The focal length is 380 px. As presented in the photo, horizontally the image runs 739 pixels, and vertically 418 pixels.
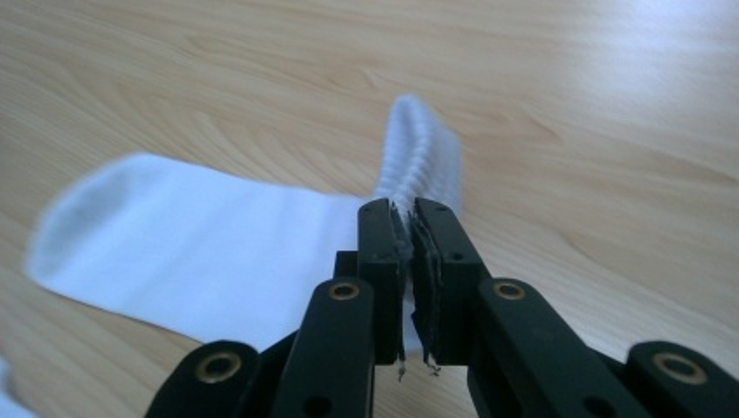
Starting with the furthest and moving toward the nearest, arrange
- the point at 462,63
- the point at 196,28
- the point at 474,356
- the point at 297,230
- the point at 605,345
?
the point at 196,28 → the point at 462,63 → the point at 297,230 → the point at 605,345 → the point at 474,356

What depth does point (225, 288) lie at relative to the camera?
0.170 m

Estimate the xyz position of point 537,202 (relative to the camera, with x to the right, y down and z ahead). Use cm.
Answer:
(7.6, -0.3, 16.9)

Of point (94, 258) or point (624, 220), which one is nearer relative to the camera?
point (624, 220)

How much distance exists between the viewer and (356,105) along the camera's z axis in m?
0.213

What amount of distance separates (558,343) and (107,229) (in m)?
0.215

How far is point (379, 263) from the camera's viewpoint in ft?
0.250

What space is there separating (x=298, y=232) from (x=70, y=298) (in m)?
0.120

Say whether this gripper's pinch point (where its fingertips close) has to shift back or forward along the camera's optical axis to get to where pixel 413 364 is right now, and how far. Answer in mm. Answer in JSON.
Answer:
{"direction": "forward", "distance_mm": 34}

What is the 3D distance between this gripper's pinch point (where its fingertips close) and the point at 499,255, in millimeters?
68

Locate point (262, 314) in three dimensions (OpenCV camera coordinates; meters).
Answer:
(-0.045, 0.045, 0.163)

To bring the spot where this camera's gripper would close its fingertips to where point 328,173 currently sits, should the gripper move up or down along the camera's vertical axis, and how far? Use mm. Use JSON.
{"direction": "up", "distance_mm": 27}

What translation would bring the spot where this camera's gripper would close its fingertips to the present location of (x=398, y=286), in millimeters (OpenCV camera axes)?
(-3, 7, -35)

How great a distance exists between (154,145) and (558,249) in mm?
226

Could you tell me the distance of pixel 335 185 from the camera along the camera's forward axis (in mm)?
191

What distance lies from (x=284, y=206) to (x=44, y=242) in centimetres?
13.6

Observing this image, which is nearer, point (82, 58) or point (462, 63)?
point (462, 63)

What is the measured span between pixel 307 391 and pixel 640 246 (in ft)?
0.517

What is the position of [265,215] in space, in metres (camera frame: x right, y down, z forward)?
(-0.051, 0.003, 0.188)

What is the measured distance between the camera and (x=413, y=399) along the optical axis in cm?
14.1

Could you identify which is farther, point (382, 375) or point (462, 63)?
point (462, 63)

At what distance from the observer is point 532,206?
168 mm

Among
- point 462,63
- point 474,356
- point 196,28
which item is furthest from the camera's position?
point 196,28

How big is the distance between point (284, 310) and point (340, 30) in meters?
0.182

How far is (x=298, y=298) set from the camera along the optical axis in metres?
0.164

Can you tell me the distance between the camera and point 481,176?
0.589ft

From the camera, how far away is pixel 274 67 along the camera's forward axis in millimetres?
240
